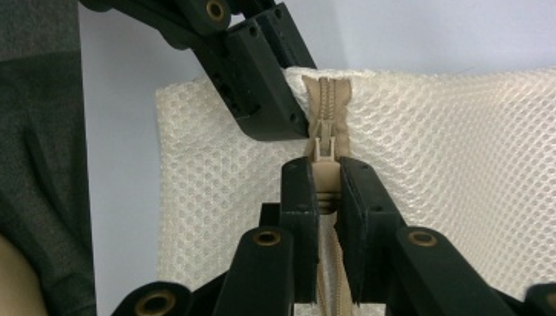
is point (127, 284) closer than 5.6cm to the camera no
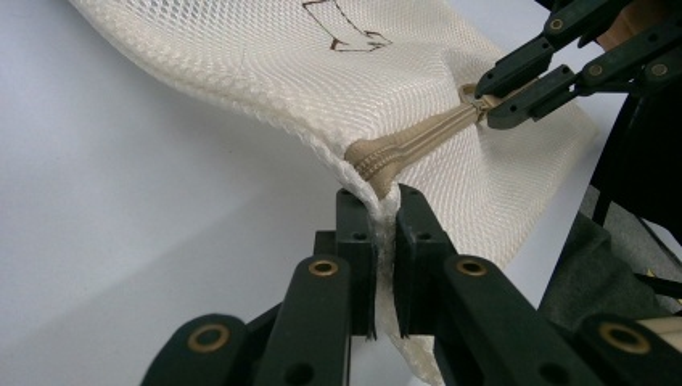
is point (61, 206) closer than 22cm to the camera yes
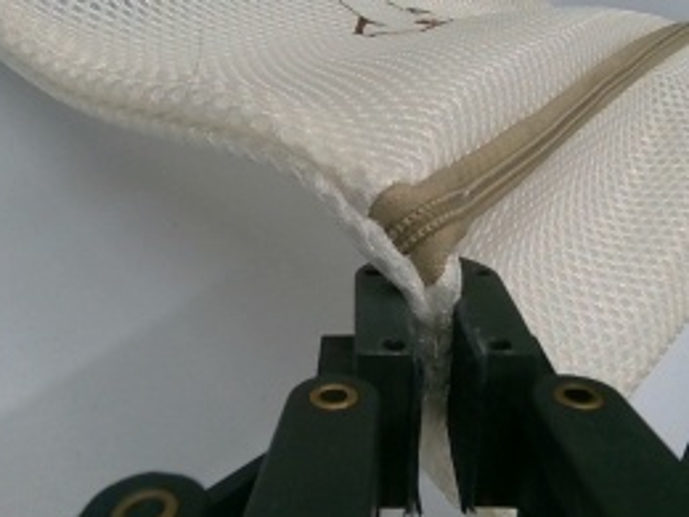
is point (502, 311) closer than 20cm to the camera yes
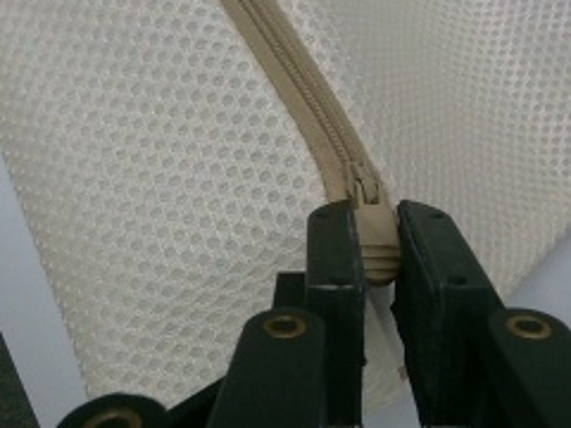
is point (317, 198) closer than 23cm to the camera yes
